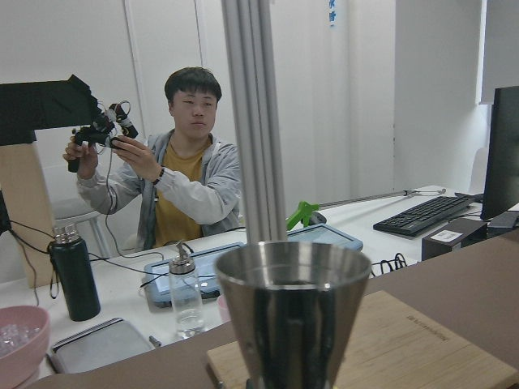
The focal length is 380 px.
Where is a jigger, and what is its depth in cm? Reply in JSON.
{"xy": [293, 293], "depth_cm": 9.5}
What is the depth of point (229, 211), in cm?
133.0
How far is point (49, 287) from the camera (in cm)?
103.8
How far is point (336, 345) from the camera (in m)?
0.105
